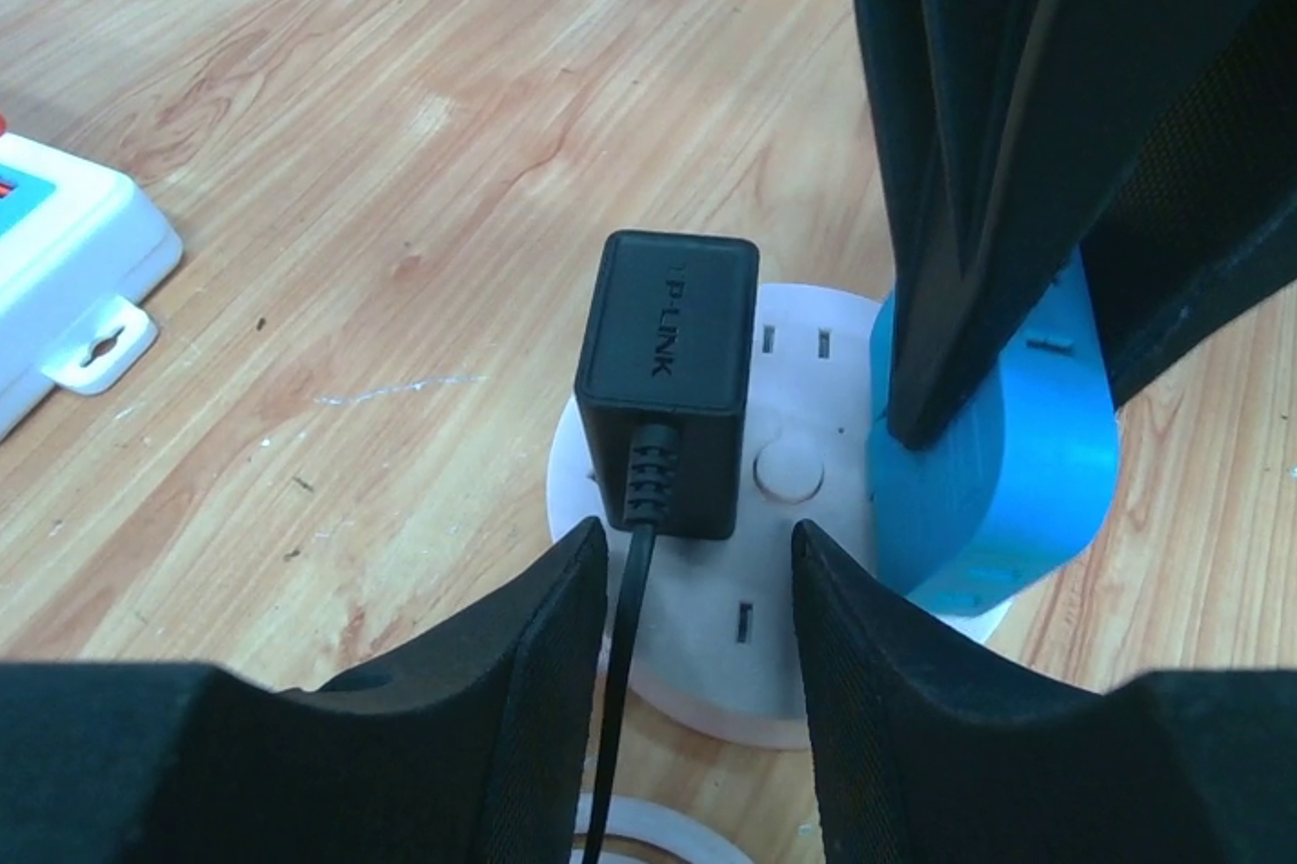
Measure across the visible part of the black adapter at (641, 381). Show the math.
Actual size ≈ 2.6 cm
Opposite edges: (577, 376), (746, 391)
Size in pixels = √((746 - 577)² + (391 - 376)²) = 170 px
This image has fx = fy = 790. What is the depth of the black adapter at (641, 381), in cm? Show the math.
Depth = focal length × actual size / size in pixels = 790 × 2.6 / 170 = 12.1 cm
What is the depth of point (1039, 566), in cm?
11.1
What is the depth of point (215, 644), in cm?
17.4
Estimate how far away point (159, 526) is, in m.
0.187
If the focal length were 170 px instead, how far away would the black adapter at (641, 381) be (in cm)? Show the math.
Depth = focal length × actual size / size in pixels = 170 × 2.6 / 170 = 2.6 cm
